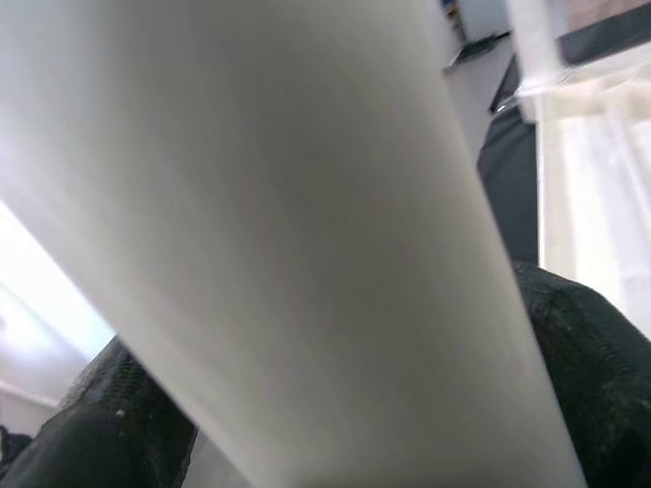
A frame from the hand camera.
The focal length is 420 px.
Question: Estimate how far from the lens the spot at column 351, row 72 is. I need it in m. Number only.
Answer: 0.061

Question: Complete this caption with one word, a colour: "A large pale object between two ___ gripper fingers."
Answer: black

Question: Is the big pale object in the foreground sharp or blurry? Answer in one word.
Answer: Blurry

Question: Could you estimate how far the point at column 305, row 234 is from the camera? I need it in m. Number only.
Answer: 0.060

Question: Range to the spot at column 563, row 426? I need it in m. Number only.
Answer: 0.065

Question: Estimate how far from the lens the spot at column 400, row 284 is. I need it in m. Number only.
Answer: 0.063

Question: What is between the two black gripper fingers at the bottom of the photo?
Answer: A smooth, pale grey or white object is between the two black fingers.

